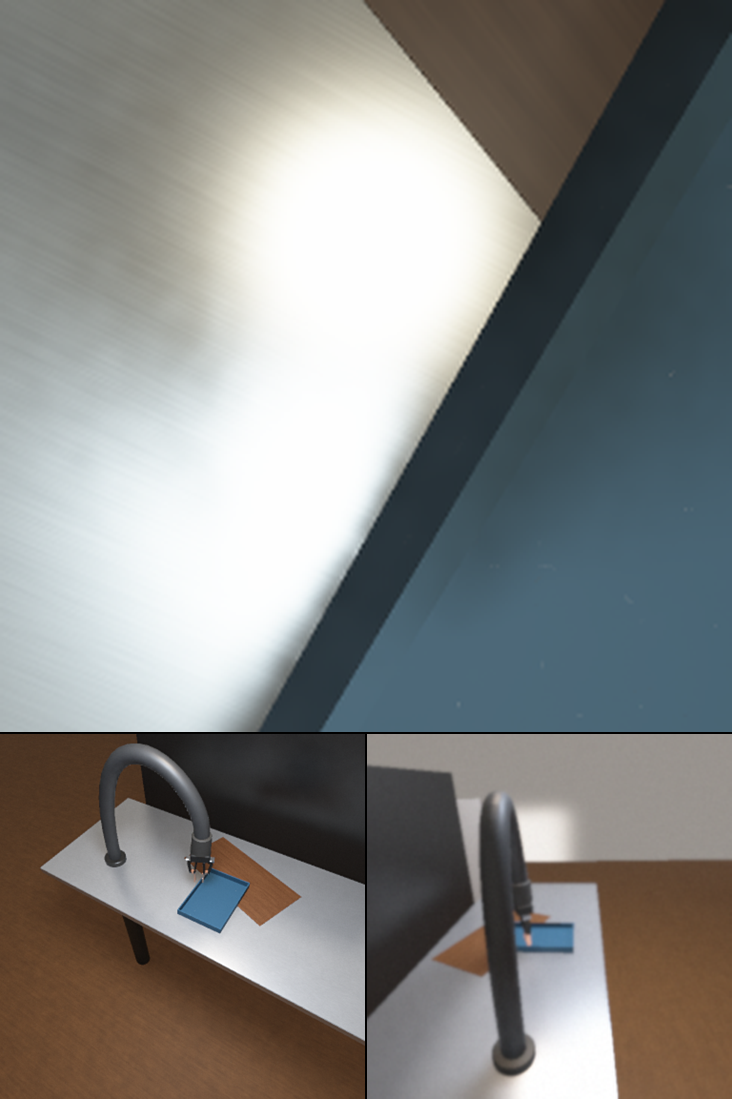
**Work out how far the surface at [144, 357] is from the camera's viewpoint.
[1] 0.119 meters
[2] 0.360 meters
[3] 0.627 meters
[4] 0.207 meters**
1

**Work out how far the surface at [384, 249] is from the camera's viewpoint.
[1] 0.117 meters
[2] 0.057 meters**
1

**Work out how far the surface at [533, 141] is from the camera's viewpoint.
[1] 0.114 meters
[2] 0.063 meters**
1

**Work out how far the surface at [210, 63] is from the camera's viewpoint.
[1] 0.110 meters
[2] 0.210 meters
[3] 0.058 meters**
1

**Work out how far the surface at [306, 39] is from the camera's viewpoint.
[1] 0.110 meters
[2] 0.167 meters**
1

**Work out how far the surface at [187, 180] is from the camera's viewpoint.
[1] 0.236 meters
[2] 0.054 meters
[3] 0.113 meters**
3

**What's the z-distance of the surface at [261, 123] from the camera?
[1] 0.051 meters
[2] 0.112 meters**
2

